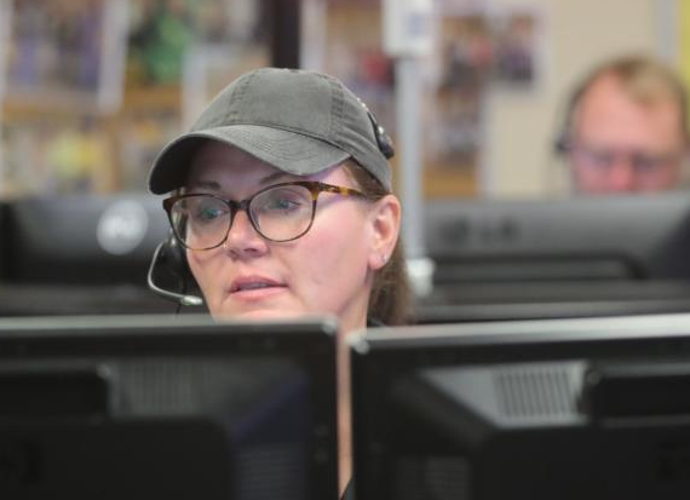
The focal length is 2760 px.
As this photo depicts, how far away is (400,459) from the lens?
1.76 m

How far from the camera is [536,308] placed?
287 centimetres

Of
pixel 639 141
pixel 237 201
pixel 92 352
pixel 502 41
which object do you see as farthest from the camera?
pixel 502 41

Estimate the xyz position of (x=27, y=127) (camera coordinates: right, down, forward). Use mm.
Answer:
(-850, -327, 7376)

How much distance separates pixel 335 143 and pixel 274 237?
113mm

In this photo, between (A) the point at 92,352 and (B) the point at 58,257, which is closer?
(A) the point at 92,352

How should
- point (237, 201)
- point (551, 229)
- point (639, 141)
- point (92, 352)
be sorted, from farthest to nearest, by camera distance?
point (639, 141)
point (551, 229)
point (237, 201)
point (92, 352)

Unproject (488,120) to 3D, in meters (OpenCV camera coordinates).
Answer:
(0.37, -0.34, 7.19)

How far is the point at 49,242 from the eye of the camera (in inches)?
167

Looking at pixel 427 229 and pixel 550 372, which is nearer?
pixel 550 372

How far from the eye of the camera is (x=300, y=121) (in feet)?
8.63

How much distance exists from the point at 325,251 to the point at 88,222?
1.64 meters

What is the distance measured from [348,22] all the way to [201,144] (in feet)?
14.9

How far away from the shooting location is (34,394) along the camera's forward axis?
1768mm

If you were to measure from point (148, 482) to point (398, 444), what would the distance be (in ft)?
0.53

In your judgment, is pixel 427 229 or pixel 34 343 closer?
pixel 34 343

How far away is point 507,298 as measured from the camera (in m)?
3.22

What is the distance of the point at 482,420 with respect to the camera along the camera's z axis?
177 cm

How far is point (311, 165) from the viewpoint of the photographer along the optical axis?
101 inches

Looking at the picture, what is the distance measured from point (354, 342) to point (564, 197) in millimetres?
2320

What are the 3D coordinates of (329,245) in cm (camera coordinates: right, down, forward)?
(-1, 0, 263)

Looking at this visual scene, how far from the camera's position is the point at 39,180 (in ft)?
24.3

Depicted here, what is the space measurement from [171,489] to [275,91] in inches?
37.7
